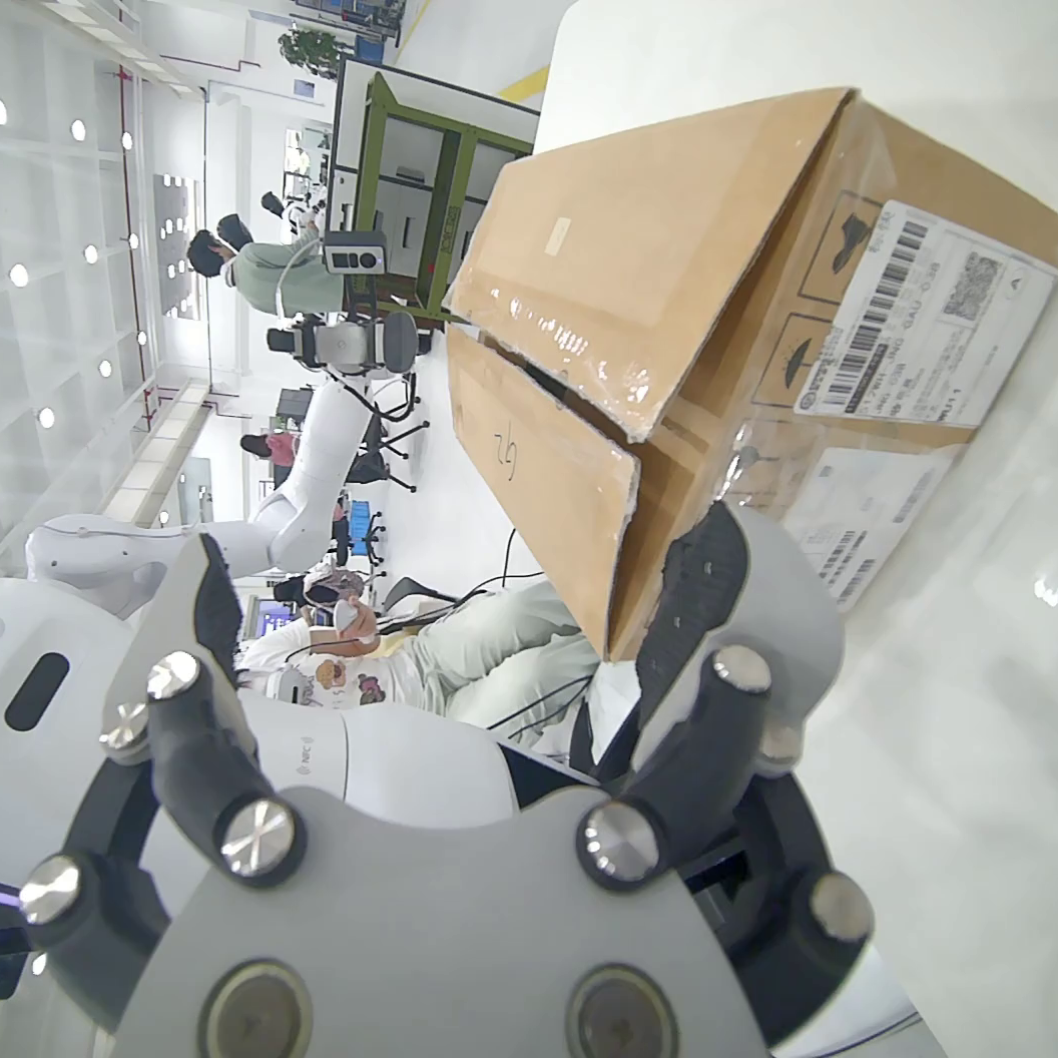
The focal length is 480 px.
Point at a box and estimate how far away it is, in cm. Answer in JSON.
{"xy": [780, 307], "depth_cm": 16.2}
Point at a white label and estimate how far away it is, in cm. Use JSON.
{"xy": [941, 307], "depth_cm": 17.7}
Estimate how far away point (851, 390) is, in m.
0.188
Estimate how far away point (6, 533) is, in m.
4.237
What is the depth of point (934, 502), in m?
0.230
